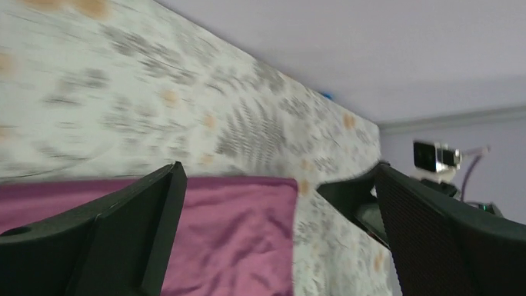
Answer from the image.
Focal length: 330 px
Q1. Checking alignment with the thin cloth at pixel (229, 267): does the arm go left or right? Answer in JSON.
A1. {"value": "left"}

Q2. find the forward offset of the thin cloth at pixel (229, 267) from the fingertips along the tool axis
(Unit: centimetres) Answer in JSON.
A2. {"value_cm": 3.5}

